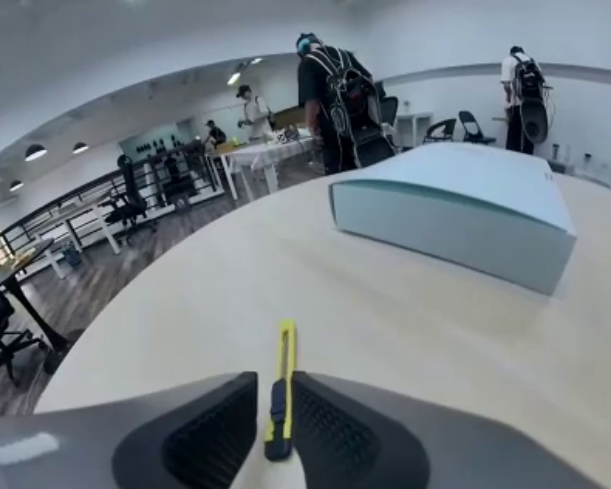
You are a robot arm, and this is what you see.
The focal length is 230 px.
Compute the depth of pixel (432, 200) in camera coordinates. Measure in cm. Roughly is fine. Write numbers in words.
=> twenty centimetres
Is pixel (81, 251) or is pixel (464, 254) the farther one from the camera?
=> pixel (81, 251)
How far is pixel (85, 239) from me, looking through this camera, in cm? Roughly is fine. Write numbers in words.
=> two hundred eighty-six centimetres
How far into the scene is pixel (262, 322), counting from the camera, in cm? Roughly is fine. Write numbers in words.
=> eighteen centimetres
